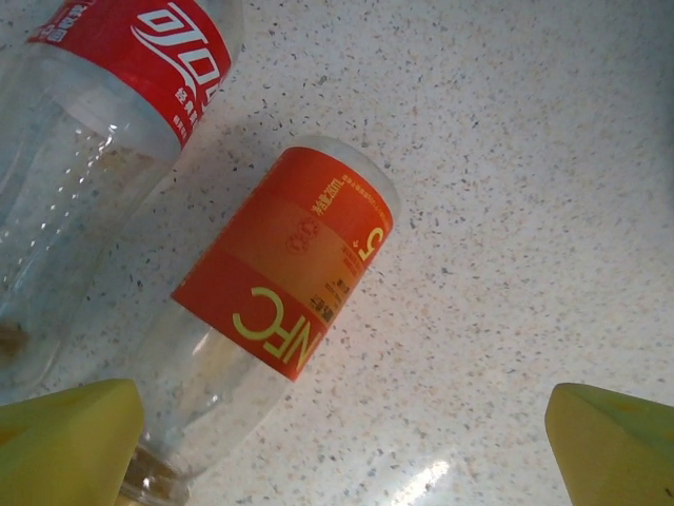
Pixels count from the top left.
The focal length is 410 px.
| direct distance the spot at column 309, row 22–the orange-label bottle at column 284, row 286 | 17.6 centimetres |
| the spot at column 411, row 102 distance from lens | 24.9 centimetres |
| the orange-label bottle at column 284, row 286 or the spot at column 309, row 22 farther away | the spot at column 309, row 22 |
| depth at the spot at column 535, row 287 | 24.8 centimetres |
| depth offset the spot at column 112, row 358 relative to the spot at column 6, row 210 | 4.2 centimetres |
| depth to the spot at column 76, row 102 | 13.5 centimetres |
| Distance (the spot at column 76, row 102, the spot at column 112, row 358) | 10.2 centimetres |
